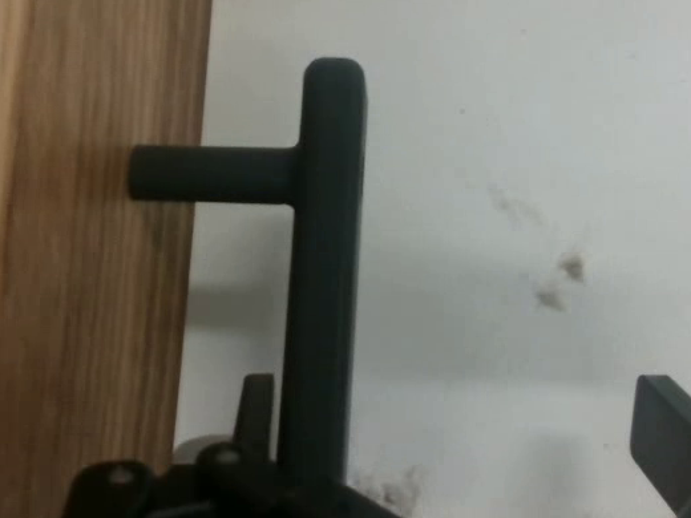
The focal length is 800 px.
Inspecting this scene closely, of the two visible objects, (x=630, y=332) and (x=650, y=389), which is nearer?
(x=650, y=389)

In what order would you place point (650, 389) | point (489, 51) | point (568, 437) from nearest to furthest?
point (650, 389)
point (568, 437)
point (489, 51)

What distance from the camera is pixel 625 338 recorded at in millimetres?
241

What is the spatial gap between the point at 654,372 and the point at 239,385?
0.123 m

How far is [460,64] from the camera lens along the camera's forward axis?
0.260 meters

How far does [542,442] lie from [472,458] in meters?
0.021

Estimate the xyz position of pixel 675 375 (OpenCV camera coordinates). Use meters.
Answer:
(0.095, 0.034, 0.237)

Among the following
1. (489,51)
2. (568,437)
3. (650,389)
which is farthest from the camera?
(489,51)

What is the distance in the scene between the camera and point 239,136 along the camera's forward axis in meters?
0.265

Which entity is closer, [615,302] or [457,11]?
[615,302]

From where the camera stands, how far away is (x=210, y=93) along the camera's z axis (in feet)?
0.881

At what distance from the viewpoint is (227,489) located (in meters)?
0.122

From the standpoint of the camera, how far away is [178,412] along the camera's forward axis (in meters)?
0.252

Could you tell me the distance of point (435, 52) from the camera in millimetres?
262

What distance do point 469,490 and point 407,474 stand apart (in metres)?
0.019

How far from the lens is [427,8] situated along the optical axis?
0.264 m

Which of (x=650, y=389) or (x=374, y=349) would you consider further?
(x=374, y=349)

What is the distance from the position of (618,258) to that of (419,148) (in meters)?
0.069

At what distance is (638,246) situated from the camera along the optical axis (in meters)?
0.244

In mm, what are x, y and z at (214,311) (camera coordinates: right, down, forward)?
(-42, 17, 256)

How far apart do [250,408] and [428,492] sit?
0.103 meters

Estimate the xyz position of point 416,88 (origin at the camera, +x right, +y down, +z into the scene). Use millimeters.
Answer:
(23, -55, 260)

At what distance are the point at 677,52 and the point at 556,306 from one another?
87mm
